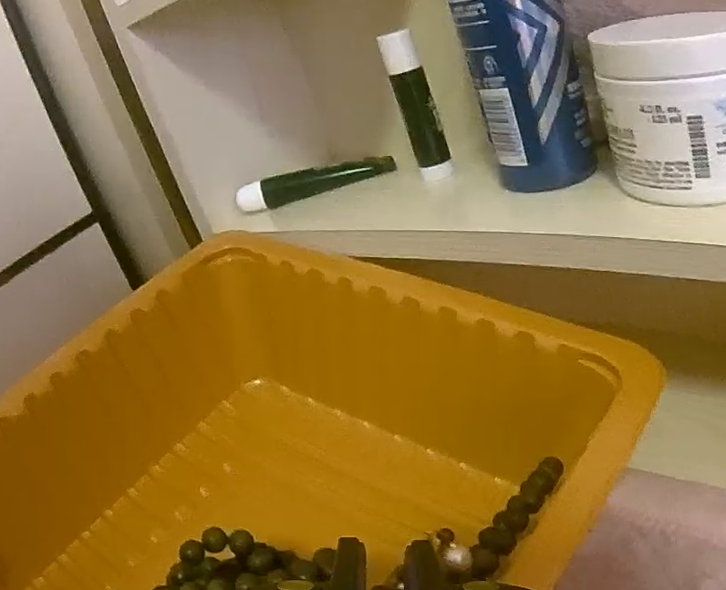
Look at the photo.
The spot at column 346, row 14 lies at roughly 30.2 cm from the camera.
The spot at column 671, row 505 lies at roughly 17.6 cm from the camera.
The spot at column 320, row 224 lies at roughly 29.4 cm from the camera.
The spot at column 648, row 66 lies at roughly 16.3 cm from the camera.
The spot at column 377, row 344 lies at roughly 24.8 cm from the camera.
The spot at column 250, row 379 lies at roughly 31.1 cm from the camera.
